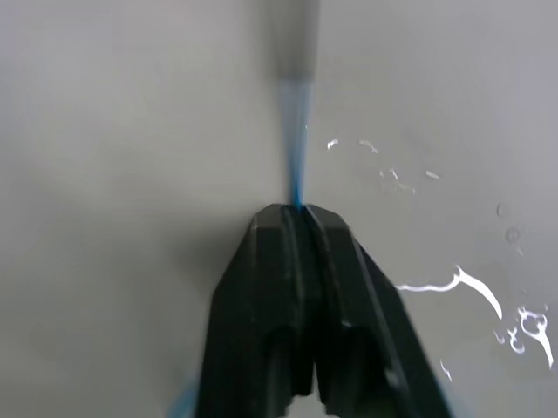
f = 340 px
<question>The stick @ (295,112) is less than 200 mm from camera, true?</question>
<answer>yes</answer>
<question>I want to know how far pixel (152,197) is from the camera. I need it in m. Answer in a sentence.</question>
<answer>The camera is separated from pixel (152,197) by 0.092 m.</answer>
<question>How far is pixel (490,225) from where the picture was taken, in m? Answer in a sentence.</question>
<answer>Pixel (490,225) sits 0.108 m from the camera.</answer>
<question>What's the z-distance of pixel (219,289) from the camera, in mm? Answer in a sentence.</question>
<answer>From the viewpoint of this photo, pixel (219,289) is 64 mm away.</answer>
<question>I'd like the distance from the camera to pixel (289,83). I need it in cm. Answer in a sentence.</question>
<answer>The distance between the lens and pixel (289,83) is 9.4 cm.</answer>
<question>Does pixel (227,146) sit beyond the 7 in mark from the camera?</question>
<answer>no</answer>
